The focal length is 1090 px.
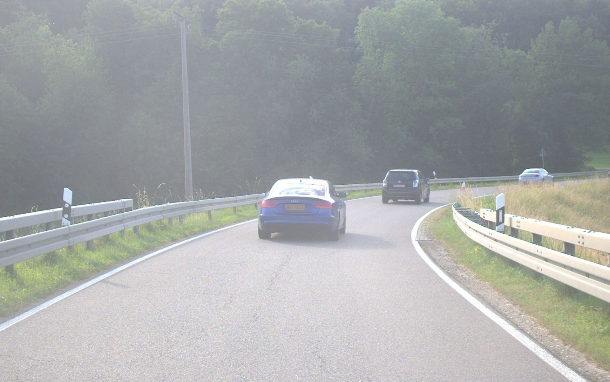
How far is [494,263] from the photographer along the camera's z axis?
18092mm

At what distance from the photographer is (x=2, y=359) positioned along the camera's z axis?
9.52 meters

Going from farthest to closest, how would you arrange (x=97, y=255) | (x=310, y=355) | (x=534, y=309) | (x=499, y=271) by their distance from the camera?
1. (x=97, y=255)
2. (x=499, y=271)
3. (x=534, y=309)
4. (x=310, y=355)

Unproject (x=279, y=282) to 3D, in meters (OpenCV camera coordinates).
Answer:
(-0.35, 1.38, 15.91)

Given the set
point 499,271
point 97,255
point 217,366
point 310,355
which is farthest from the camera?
point 97,255

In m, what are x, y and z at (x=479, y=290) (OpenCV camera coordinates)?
(2.51, 1.46, 15.49)

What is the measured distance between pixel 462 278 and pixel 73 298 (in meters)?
6.47

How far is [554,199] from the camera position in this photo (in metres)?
56.9

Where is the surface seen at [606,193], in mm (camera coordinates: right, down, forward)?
(22067, 478, 79202)

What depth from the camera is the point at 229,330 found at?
1119 centimetres

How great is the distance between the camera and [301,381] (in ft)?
28.3

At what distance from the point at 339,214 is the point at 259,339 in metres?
12.6

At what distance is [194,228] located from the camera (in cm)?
2646

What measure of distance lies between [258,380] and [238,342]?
191cm

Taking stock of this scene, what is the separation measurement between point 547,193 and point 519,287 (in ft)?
144

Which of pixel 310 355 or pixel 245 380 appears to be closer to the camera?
pixel 245 380

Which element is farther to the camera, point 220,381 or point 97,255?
point 97,255

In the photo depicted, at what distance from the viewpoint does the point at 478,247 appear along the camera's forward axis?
21.9m

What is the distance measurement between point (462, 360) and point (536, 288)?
5.24 metres

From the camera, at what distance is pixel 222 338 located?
10743mm

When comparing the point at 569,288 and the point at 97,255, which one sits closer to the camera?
the point at 569,288

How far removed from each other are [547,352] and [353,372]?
7.16 ft

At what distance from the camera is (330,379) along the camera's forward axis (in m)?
8.73
